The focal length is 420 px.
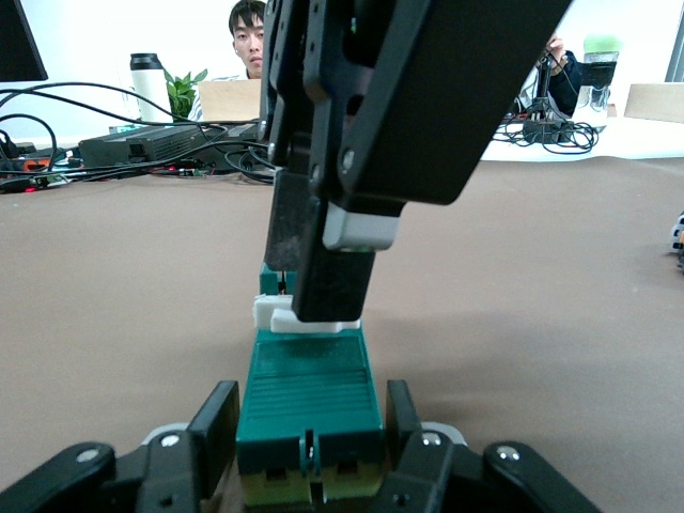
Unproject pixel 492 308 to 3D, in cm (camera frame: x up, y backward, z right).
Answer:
(-2.7, -23.5, 8.4)

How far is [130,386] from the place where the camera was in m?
0.185

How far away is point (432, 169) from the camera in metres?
0.106

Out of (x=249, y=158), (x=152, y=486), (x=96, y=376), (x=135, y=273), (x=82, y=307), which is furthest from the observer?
(x=249, y=158)

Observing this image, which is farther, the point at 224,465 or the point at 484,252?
the point at 484,252

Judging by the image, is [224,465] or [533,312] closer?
[224,465]

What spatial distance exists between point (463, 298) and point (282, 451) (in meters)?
0.158

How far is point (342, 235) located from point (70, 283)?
0.257m

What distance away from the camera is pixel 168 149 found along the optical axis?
66.9 cm

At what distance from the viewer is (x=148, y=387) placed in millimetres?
184

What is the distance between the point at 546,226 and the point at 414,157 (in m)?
0.299

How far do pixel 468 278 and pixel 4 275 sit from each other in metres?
0.338

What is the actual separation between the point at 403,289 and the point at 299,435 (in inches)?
6.05

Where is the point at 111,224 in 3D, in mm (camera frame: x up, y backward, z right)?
(37, -414, -235)

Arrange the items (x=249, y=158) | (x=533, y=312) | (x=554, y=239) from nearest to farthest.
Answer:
(x=533, y=312), (x=554, y=239), (x=249, y=158)

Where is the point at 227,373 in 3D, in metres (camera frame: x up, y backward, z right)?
(-0.052, -0.191, -0.055)

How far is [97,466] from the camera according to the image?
4.02 inches

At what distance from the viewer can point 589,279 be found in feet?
0.859

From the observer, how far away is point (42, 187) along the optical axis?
1.924 feet

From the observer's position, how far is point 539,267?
280 mm

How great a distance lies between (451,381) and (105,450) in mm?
131

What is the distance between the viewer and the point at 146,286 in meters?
0.280

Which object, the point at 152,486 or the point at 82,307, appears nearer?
the point at 152,486
